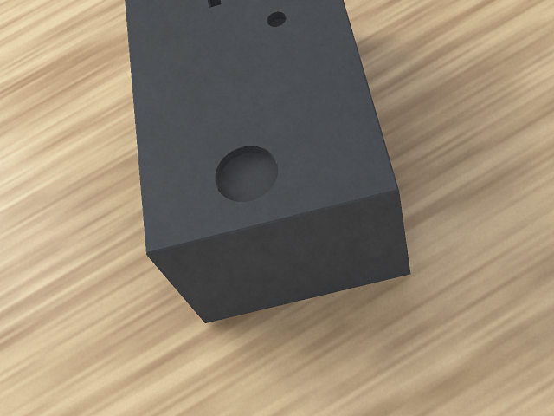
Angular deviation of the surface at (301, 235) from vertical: 0 deg
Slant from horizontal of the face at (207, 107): 0 deg
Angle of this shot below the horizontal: 59 deg
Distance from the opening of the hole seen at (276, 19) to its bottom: 0.3 centimeters
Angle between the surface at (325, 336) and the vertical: 90 deg
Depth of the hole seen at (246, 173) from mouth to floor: 0.4 centimeters
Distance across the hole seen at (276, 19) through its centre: 0.7 centimeters
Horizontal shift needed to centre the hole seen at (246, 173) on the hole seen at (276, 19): 6.0 centimeters
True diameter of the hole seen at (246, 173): 1.9 centimeters
